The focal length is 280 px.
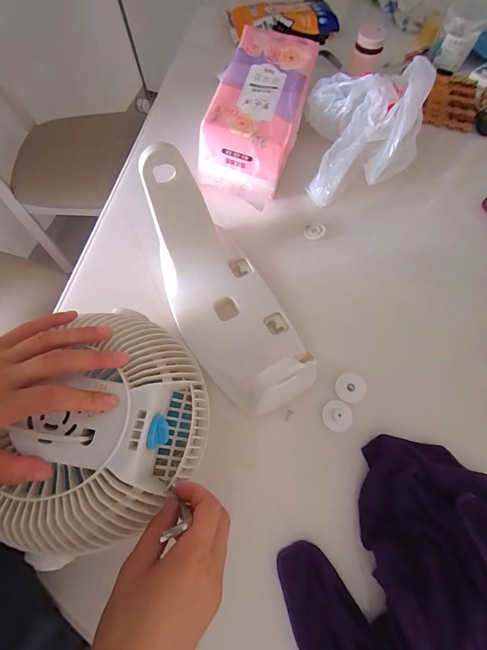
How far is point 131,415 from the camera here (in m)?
0.226

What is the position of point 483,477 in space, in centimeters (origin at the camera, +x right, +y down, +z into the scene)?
(26.7, 17.0, 31.4)

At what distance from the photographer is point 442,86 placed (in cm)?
54.0

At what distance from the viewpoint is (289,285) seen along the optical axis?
44.2cm

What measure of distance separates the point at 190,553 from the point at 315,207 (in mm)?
454

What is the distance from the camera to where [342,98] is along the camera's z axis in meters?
0.412

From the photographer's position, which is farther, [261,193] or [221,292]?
[261,193]

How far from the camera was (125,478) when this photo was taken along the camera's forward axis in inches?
8.40

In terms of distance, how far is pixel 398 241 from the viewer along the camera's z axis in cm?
46.5

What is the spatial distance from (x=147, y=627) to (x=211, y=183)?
18.56 inches

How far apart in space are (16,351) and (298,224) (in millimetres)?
393

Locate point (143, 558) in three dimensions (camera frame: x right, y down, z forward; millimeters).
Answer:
(-68, 160, 193)

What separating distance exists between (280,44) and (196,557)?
669 mm

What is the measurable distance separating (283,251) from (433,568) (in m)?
0.402

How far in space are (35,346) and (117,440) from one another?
0.097m

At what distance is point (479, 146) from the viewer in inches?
19.80

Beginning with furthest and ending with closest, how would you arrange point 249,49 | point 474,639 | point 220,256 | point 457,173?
point 457,173 → point 249,49 → point 220,256 → point 474,639

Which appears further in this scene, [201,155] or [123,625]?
[201,155]

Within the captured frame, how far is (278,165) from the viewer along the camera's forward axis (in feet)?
1.354

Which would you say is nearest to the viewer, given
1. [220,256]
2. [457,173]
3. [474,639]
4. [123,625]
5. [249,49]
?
[123,625]

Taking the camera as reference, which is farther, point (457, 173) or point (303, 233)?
point (457, 173)

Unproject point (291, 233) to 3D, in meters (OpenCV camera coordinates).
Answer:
(0.076, -0.144, 0.447)

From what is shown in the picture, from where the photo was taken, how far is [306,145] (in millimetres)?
499
